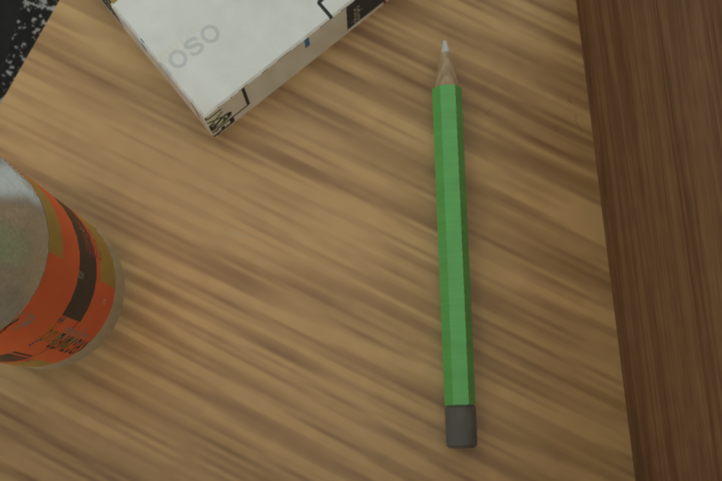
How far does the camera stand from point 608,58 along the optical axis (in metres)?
0.37

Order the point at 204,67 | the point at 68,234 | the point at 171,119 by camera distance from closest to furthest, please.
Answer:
1. the point at 68,234
2. the point at 204,67
3. the point at 171,119

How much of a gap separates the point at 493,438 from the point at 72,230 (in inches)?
6.20

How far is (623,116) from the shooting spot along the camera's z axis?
14.19 inches

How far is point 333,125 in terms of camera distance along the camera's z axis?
1.341ft

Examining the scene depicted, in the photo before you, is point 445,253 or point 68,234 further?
point 445,253

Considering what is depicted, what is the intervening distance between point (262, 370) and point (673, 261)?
0.15 meters

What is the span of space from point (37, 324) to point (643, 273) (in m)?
0.18

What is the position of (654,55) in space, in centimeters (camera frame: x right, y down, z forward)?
(8.2, -5.2, 31.8)

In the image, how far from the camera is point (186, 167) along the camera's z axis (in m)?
0.41

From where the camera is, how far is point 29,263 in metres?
0.29

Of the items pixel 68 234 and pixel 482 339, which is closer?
pixel 68 234

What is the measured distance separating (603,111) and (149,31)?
156 mm

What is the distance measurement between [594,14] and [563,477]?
6.20 inches

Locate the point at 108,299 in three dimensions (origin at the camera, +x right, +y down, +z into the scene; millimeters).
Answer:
(-83, 19, 377)

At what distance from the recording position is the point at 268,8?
0.39m

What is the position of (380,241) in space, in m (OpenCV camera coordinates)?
(0.007, 0.000, 0.401)

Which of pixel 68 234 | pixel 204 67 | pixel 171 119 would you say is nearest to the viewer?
pixel 68 234

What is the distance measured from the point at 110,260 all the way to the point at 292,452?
8.9 centimetres

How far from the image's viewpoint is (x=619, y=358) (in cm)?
39.4

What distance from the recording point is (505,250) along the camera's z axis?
401mm

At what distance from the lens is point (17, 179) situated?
0.957ft
